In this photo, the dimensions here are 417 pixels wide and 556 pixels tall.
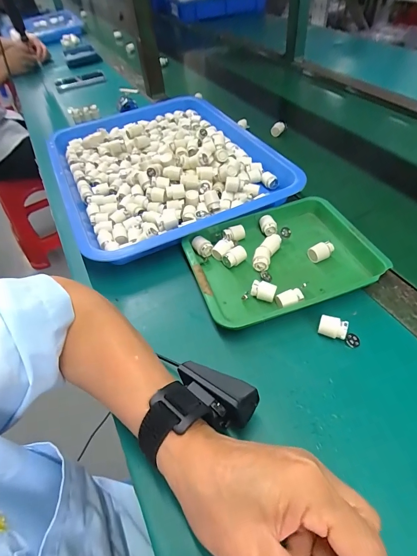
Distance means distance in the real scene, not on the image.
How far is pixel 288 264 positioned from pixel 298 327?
97 mm

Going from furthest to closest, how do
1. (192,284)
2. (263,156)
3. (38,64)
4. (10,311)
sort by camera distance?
(38,64) > (263,156) > (192,284) > (10,311)

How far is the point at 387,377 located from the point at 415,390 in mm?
25

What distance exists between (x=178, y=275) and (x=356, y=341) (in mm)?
221

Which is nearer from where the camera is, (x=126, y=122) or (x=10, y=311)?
(x=10, y=311)

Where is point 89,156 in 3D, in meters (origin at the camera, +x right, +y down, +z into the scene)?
(-0.227, -0.233, 0.596)

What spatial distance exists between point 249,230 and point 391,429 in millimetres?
279

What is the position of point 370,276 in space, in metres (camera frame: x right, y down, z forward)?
(0.182, -0.001, 0.351)

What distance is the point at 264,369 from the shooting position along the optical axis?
0.313m

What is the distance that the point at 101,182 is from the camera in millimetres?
531

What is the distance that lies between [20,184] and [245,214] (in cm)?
120.9

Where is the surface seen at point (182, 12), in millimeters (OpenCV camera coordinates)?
(-121, -1224, 1438)

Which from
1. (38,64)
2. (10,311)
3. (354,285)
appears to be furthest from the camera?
(38,64)

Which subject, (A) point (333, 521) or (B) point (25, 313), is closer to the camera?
(A) point (333, 521)

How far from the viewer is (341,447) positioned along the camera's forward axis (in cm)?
26.3

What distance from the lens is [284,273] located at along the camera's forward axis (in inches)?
15.74

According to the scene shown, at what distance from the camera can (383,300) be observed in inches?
14.05

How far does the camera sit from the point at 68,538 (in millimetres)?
221

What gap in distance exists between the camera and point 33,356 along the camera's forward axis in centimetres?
23.8

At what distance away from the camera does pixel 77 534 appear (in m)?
0.232

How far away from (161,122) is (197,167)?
8.71 inches

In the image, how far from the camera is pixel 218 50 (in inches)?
59.41
